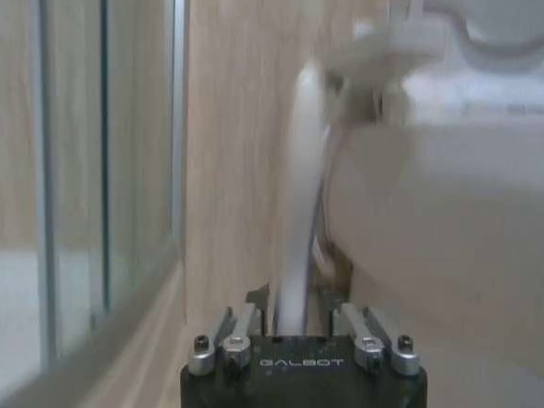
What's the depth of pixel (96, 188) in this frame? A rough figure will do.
45 centimetres
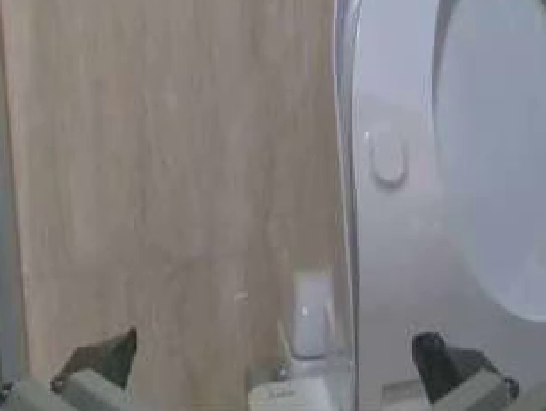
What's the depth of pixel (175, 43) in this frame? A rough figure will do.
86 centimetres
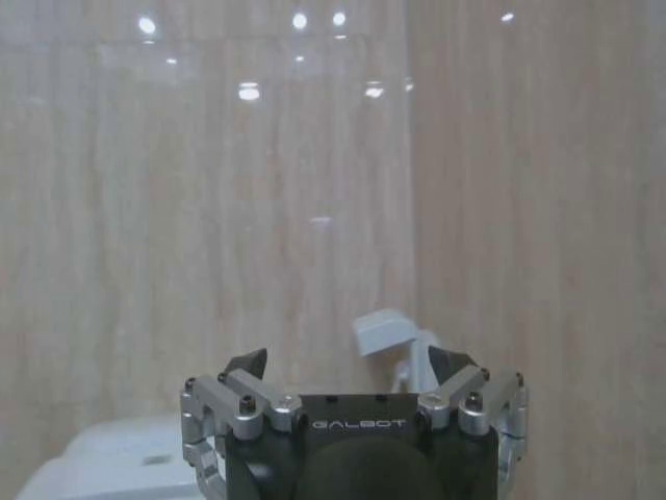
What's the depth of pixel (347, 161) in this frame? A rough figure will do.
81 centimetres
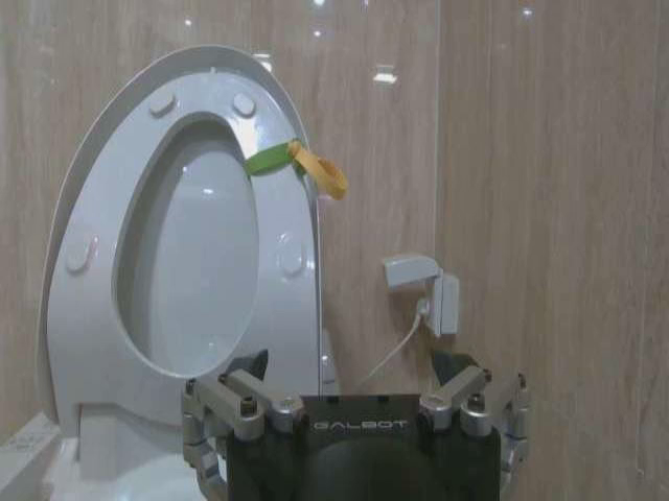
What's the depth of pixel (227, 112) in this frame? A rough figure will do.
55 centimetres
